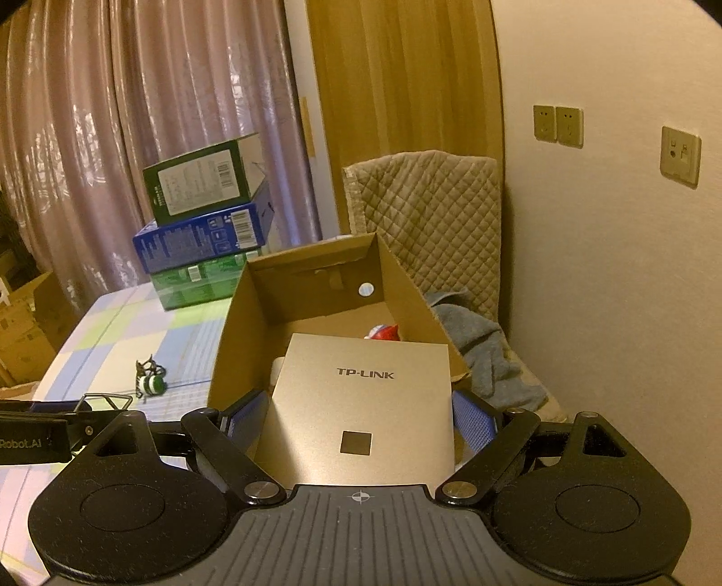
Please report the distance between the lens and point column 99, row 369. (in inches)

20.6 inches

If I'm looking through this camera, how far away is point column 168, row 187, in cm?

53.7 centimetres

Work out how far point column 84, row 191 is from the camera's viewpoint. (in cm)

125.6 centimetres

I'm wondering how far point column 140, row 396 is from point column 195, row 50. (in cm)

155.3 centimetres

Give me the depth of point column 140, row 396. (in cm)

45.0 centimetres

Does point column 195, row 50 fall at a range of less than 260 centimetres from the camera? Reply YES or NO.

YES

